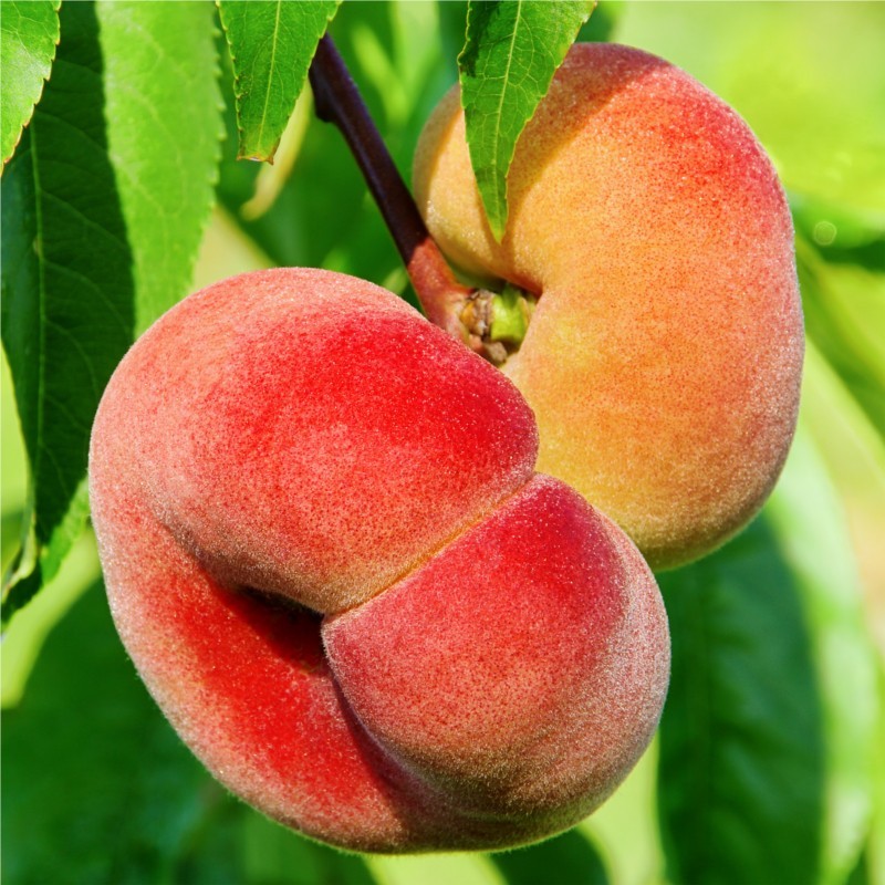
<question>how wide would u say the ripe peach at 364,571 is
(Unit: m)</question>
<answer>~0.07 metres</answer>
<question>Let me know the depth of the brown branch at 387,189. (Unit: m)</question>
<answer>~0.25 metres</answer>
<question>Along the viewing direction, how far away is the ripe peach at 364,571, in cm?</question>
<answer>~21 centimetres</answer>
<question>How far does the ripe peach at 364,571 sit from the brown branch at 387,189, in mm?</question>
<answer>~60 millimetres</answer>
